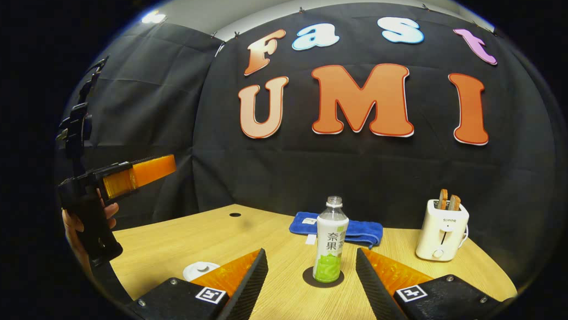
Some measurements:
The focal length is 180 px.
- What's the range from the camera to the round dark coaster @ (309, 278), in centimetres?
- Roughly 28.7 centimetres.
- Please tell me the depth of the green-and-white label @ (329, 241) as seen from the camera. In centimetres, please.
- Roughly 26.0 centimetres.
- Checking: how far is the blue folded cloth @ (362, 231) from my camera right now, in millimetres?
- Roughly 444 millimetres.
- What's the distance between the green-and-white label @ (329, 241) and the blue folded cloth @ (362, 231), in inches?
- Roughly 10.0 inches.
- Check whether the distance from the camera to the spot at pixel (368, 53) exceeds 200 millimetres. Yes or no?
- Yes.
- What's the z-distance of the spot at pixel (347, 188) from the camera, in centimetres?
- Roughly 55.8 centimetres.
